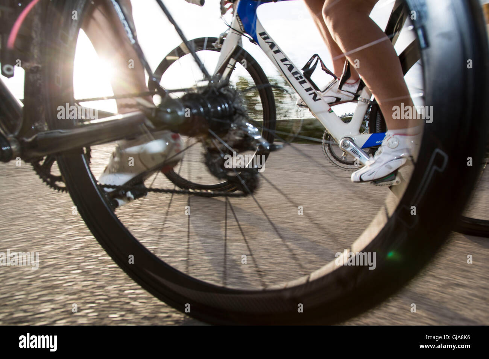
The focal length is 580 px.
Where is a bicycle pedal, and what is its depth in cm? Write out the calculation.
Location: (387, 180)
Edges: (370, 183), (400, 178)
Span in the image = sqrt((400 - 370)^2 + (183 - 178)^2) = 30 px
Actual span ≈ 8.1 cm
Distance = focal length * actual span / span in the image = 580 * 8.1 / 30 = 156.6 cm
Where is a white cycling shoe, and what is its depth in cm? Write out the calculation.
Location: (141, 159)
Edges: (99, 182), (180, 137)
Span in the image = sqrt((180 - 99)^2 + (182 - 137)^2) = 93 px
Actual span ≈ 25.3 cm
Distance = focal length * actual span / span in the image = 580 * 25.3 / 93 = 157.8 cm
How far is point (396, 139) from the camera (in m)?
1.548
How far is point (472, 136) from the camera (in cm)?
107.3
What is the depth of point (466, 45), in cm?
106.7
